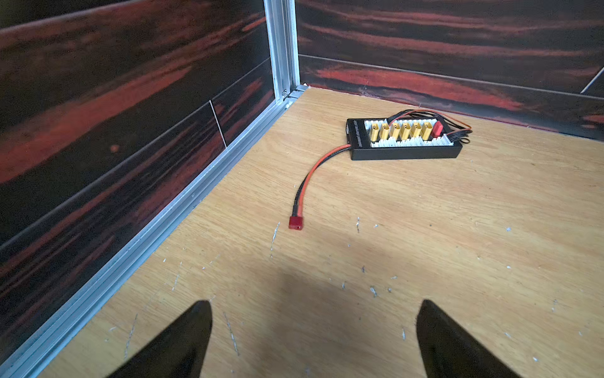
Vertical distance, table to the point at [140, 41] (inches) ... 5
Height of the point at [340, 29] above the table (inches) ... 3
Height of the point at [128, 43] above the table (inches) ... 5
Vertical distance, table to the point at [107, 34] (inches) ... 5
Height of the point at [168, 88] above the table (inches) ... 3
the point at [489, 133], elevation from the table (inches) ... 0
